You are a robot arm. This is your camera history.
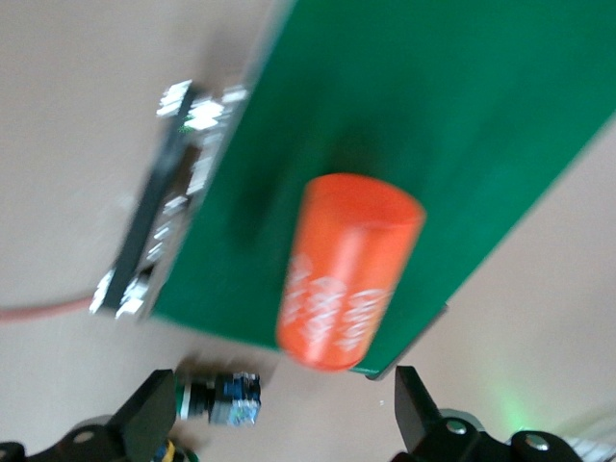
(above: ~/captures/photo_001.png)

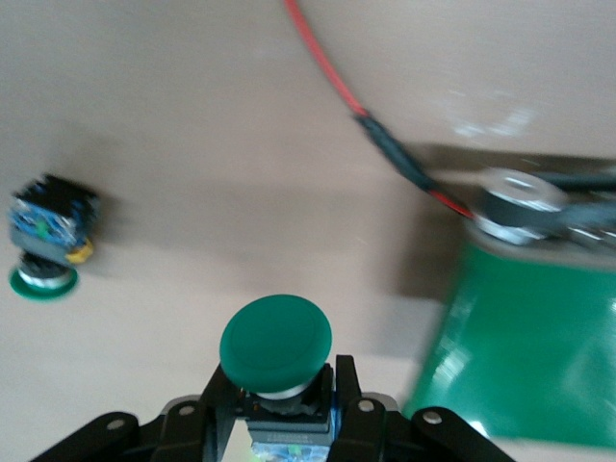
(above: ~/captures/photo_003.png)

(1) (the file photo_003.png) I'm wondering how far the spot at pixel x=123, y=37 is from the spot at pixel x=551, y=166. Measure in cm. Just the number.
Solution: 22.9
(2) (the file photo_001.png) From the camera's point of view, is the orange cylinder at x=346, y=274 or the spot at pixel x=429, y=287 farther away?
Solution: spot at pixel x=429, y=287
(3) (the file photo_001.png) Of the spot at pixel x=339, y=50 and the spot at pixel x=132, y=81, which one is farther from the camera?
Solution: spot at pixel x=132, y=81
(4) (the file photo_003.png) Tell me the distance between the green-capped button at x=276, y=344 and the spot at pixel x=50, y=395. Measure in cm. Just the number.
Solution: 39.3
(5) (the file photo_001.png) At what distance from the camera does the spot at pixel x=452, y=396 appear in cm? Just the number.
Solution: 39.5
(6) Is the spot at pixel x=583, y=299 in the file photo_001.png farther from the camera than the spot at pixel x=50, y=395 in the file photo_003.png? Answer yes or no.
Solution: No.
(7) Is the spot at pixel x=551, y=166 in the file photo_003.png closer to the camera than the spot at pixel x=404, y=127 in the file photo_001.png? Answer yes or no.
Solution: No.
